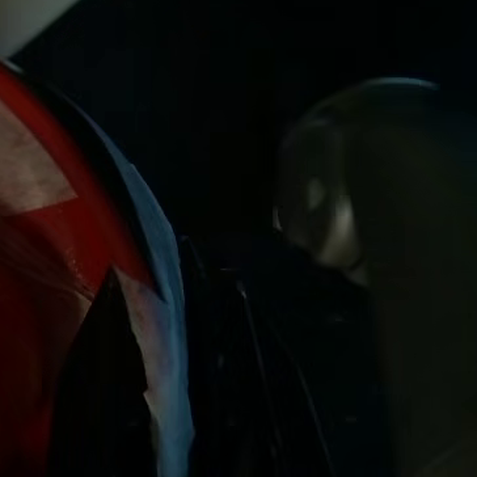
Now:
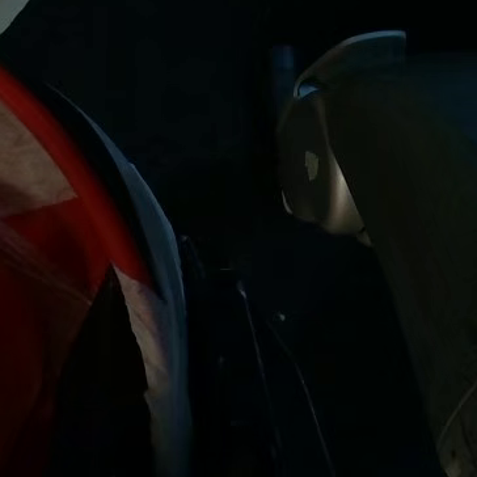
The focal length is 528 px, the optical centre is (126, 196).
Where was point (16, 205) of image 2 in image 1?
moved
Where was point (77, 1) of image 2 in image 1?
out of view
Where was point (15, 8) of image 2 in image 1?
out of view
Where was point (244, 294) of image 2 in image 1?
on the gripper
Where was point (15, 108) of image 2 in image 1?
on the gripper
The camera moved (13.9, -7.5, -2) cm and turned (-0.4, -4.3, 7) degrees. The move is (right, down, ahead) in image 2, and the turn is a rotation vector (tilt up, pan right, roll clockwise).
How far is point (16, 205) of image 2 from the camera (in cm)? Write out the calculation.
In image 1: it moved, so can't triangulate
Depth by eye: about 12.2 cm
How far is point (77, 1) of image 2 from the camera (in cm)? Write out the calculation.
In image 1: out of view, so can't triangulate
Depth by eye: about 50.1 cm
